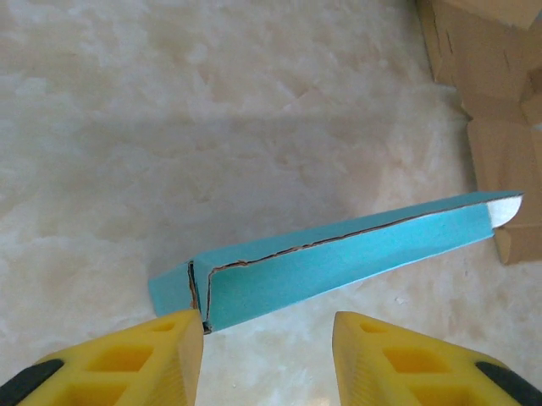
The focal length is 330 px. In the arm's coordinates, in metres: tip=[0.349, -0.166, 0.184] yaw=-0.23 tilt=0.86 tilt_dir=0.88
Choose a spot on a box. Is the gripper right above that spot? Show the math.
Box: at (339, 258)
Going straight down, the gripper lands at: (223, 321)
Offset right in the picture ≈ 0.050 m
Offset up in the picture ≈ 0.026 m
Picture right, in the arm's axes = (cos(yaw), sin(yaw)) = (cos(-0.23), sin(-0.23)) = (0.974, -0.228)
Picture up, in the arm's axes = (-sin(yaw), cos(yaw)) = (0.228, 0.974)
Move = offset right × picture right + offset up × picture up = 0.050 × (0.974, -0.228) + 0.026 × (0.228, 0.974) = (0.055, 0.014) m
Target = tip + move = (0.349, -0.166) + (0.055, 0.014) = (0.404, -0.152) m
Length of the move = √(0.055² + 0.014²) = 0.057 m
Lined up (within 0.02 m)? 0.057 ≥ 0.02, so no
